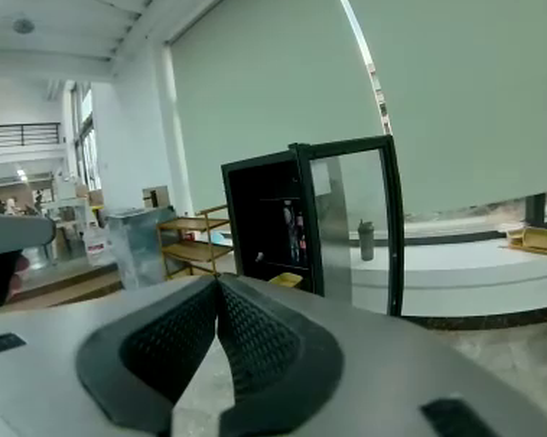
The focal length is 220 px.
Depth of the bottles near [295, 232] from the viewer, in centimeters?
110.7 cm

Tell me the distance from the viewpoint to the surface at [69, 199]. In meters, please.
2.082 m

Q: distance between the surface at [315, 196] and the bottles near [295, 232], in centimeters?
43.2 cm

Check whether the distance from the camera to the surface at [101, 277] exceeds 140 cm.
yes

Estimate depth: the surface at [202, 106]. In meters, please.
1.772 m

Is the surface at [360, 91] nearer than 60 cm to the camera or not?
no

